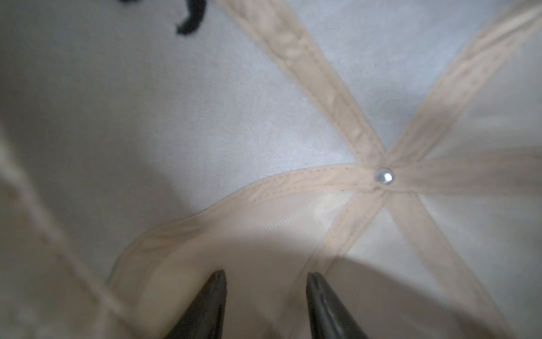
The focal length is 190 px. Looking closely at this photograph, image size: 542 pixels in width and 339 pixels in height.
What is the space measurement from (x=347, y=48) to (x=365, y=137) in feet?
0.135

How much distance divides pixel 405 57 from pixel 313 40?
0.121ft

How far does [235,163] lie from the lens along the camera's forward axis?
4.08 inches

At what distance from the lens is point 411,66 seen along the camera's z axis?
0.251ft

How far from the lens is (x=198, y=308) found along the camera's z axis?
6.9cm

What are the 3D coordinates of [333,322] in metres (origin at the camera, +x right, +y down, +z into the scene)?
(0.023, 0.047, 0.063)

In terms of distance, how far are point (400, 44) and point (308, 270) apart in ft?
0.346

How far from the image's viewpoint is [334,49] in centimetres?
7.9

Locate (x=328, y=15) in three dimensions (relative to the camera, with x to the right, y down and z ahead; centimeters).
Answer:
(2.4, -5.6, 7.3)

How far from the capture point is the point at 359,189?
0.106 meters

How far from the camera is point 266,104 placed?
0.094 metres

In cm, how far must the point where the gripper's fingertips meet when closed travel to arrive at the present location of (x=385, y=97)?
9.9

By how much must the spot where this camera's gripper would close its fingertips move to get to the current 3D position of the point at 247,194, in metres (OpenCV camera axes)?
(-0.010, -0.038, 0.011)

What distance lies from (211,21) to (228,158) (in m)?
0.056

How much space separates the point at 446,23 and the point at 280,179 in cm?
8.9

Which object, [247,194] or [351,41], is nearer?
[351,41]

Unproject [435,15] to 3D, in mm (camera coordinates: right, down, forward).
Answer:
(64, -54, 72)

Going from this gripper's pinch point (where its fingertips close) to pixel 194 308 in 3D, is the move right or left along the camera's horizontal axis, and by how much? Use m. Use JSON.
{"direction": "left", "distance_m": 0.026}

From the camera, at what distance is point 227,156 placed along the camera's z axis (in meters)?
0.103

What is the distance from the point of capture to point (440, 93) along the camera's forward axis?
3.07 inches

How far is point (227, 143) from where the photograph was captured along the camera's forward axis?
101mm

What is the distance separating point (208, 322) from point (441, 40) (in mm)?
131

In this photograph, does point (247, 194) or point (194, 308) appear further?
point (247, 194)
